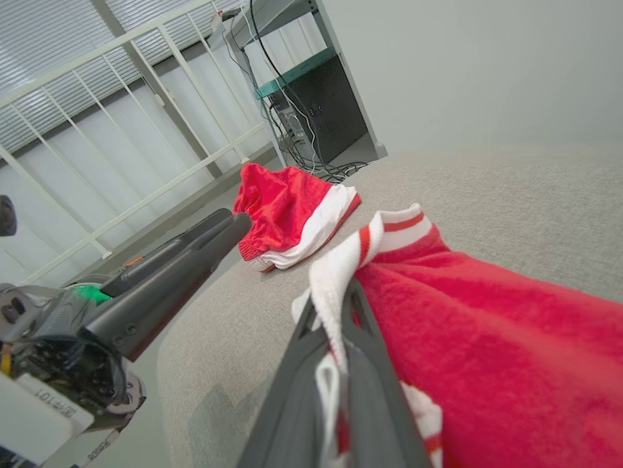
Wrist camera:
> The point at <112, 383>: more than 0.17 m from the lens or not? Return JSON.
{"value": false}
> What depth does the camera see the point at <315, 116> at, in m? Return JSON.
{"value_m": 1.51}
> How far back from the lens is the point at <291, 201>, in m? Return JSON.
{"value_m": 0.39}
> Judging by depth only, is the point at <216, 108> nearer to the viewer than the point at <53, 316>? Return JSON.
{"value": false}
> What depth would a depth sensor at the camera report for the point at <302, 158>, in m? Return JSON.
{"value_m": 1.63}
> Estimate how far from the lens the point at <158, 83> is. Use m. Return JSON.
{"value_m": 1.92}
> What distance is there between the point at <53, 316> and the point at <158, 83>, in m? Return JSON.
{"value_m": 2.18}
